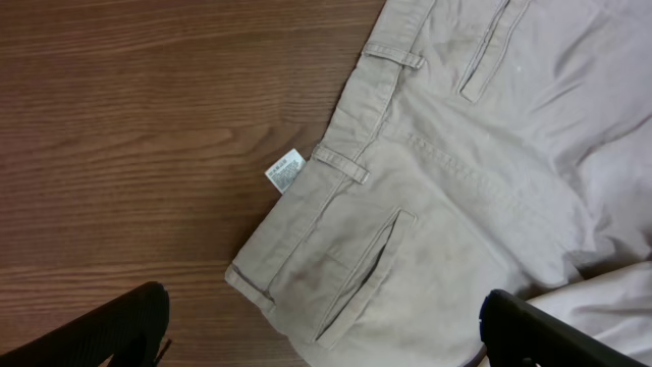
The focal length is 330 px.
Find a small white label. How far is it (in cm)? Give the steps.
Location: (281, 173)
Edge pixels: (273, 183), (300, 156)
Span in pixels = sqrt((300 - 273)**2 + (183 - 156)**2) = 38 px
Real span ~ 3.6 cm
Distance from the camera = focal length * real span / span in pixels = 330 * 3.6 / 38 = 31.3 cm
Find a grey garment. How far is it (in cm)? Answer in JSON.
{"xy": [470, 190], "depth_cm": 31.0}
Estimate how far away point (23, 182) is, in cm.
31.4
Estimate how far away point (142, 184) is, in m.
0.313
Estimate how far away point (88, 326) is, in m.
0.066
